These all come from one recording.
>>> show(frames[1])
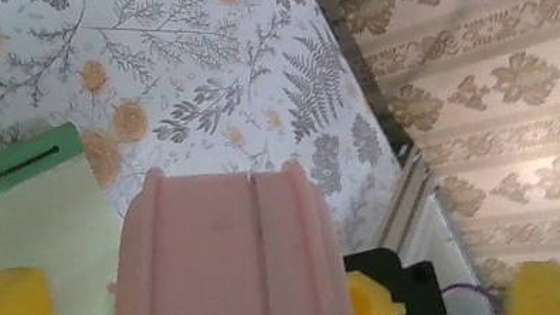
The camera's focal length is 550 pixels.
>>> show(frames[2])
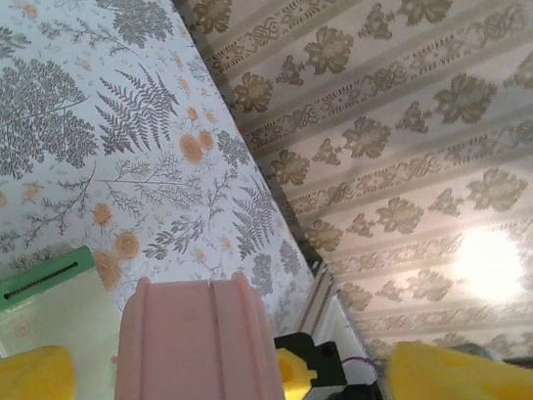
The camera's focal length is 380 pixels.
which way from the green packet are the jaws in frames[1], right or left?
Right.
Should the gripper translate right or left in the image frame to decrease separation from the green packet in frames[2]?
Left.
